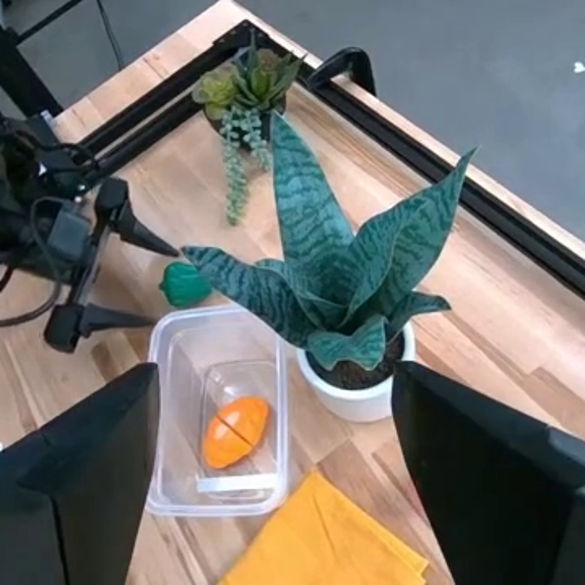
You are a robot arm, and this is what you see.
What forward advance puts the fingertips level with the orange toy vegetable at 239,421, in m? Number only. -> 0.31
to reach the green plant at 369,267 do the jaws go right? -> Yep.
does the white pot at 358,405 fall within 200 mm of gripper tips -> Nope.
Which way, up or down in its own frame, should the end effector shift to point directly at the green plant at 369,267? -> down
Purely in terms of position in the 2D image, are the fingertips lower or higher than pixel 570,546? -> Higher.
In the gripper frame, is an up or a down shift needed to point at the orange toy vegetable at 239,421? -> down
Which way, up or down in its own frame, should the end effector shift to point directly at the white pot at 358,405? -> down
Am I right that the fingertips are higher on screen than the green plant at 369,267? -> Nope.
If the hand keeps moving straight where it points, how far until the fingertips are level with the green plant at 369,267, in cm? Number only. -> 22
